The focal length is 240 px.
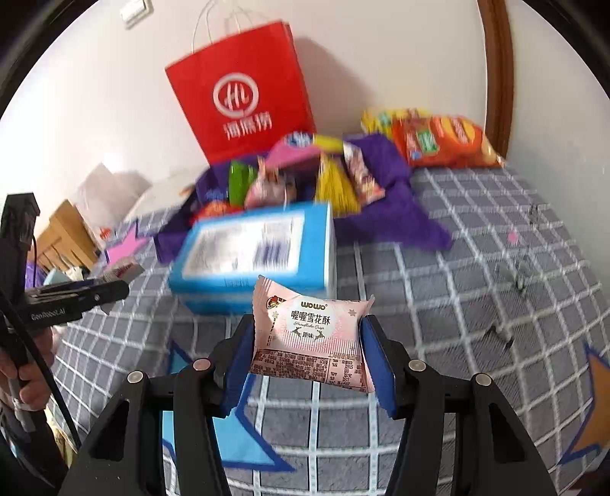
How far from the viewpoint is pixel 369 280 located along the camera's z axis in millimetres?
217

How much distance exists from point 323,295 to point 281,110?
338 millimetres

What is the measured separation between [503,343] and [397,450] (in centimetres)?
12.2

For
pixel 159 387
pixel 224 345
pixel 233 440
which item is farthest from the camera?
pixel 233 440

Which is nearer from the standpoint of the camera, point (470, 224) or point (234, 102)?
point (470, 224)

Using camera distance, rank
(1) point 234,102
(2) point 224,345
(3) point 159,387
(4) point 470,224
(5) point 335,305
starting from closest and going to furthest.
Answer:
(3) point 159,387 → (2) point 224,345 → (5) point 335,305 → (4) point 470,224 → (1) point 234,102

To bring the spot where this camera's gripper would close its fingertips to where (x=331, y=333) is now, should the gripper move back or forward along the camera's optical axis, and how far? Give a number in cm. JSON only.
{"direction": "back", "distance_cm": 2.0}

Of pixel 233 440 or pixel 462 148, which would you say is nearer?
pixel 233 440

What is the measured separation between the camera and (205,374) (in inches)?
2.71

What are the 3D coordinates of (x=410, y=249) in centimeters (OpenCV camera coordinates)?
(10.5, -1.1, 22.8)

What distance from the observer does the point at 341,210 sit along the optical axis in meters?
0.26

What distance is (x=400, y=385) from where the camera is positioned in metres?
0.07

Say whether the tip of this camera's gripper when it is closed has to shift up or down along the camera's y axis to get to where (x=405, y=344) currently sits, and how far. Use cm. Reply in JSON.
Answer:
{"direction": "down", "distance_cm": 3.2}

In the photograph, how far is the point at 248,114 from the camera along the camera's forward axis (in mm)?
349

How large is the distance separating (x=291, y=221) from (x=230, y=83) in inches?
12.08

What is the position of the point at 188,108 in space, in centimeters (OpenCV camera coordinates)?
(-22.4, -28.2, 32.8)

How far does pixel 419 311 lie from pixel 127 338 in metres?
0.34

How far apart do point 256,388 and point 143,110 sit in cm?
65.8

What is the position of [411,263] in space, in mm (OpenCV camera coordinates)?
(101, 4, 217)

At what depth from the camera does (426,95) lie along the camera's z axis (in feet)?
1.28

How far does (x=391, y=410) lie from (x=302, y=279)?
11.4 centimetres

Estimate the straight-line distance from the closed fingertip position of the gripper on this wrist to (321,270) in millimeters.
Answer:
47

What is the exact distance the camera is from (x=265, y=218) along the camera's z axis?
0.701 ft

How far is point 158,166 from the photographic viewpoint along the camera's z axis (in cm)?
52.9

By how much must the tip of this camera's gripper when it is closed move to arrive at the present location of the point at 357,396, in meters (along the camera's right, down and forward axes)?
(0.035, 0.064, 0.021)

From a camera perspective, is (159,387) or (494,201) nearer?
(159,387)

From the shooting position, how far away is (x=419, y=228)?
21.7cm
